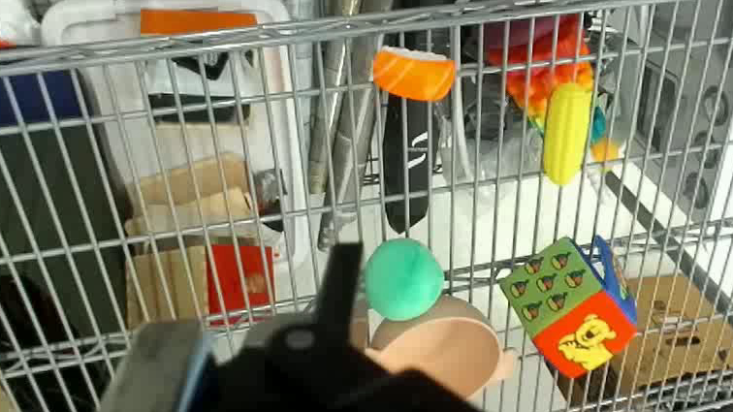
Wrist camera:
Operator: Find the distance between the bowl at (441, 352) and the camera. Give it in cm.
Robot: It's about 67.1 centimetres away.
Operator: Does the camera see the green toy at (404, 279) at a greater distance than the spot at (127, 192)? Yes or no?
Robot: No
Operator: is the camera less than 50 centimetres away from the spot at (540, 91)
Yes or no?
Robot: No
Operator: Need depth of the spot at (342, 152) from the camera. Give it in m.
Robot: It's 1.096 metres away.
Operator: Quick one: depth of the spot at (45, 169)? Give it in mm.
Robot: About 815 millimetres from the camera.
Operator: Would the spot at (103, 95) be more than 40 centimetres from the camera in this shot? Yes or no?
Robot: Yes
